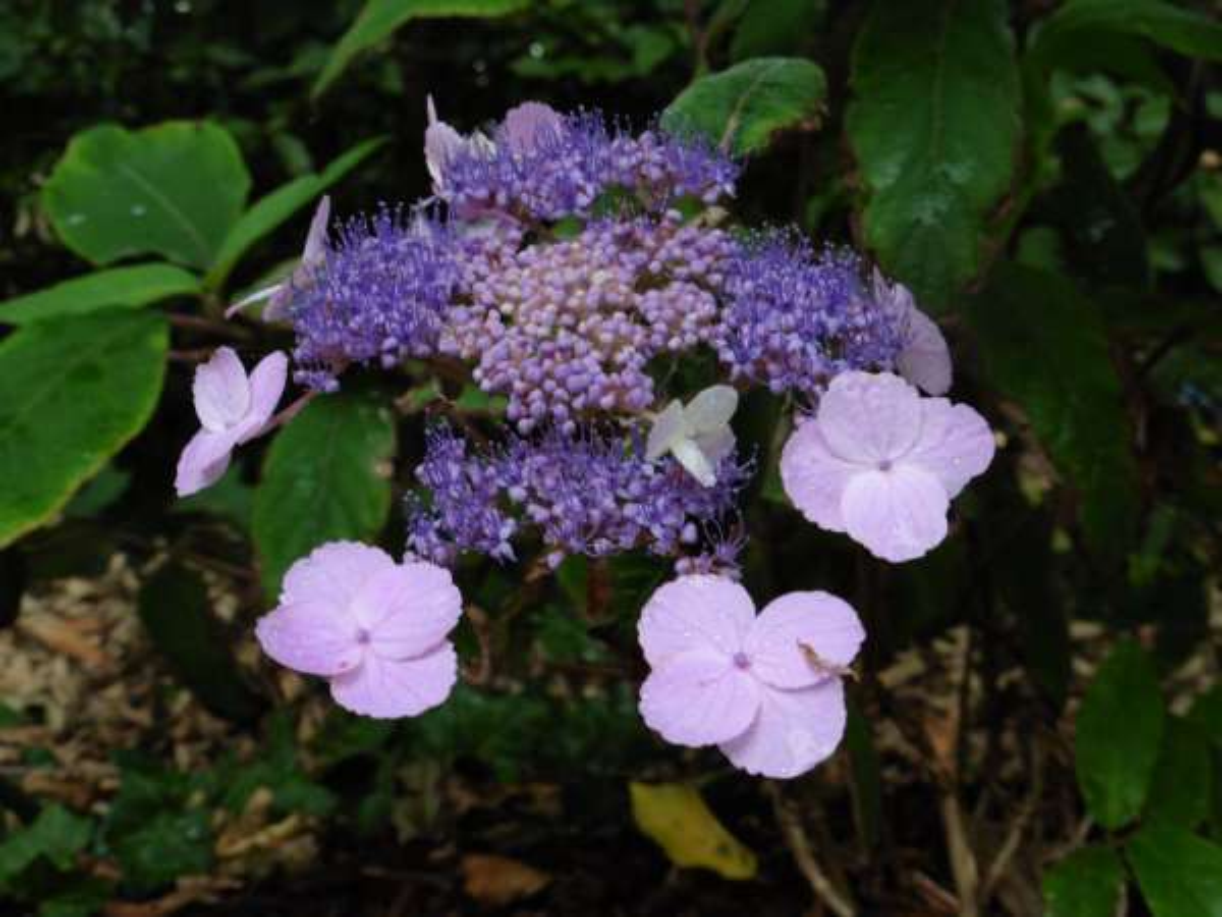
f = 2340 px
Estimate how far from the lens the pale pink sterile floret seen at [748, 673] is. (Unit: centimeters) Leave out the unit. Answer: 34.3
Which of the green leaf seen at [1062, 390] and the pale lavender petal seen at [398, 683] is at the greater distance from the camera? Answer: green leaf
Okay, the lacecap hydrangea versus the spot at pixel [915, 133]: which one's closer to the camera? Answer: lacecap hydrangea
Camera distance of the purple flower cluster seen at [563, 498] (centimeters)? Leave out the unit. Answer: 35.6
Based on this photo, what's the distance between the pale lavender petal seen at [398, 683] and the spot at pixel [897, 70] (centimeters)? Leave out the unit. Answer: 16.5
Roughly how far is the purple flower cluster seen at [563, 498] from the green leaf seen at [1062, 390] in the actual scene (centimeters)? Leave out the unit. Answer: 15.1
